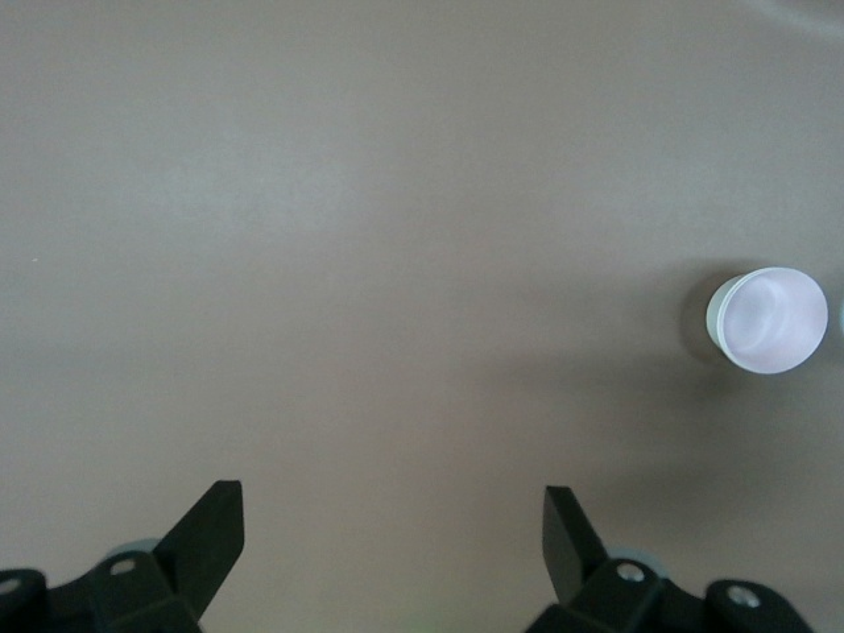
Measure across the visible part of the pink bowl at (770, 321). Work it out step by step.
Real size ~ 12.0 cm
Opposite edges: (752, 271), (785, 371)
Apparent size = sqrt((785 - 752)**2 + (371 - 271)**2) = 105 px
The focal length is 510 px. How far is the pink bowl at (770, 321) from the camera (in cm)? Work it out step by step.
Depth = focal length * real size / apparent size = 510 * 12.0 / 105 = 58.3 cm
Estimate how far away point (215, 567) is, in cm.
13.5
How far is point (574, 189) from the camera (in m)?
0.584
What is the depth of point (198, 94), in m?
0.567
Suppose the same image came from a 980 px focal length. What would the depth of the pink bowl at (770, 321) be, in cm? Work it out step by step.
Depth = focal length * real size / apparent size = 980 * 12.0 / 105 = 112.0 cm
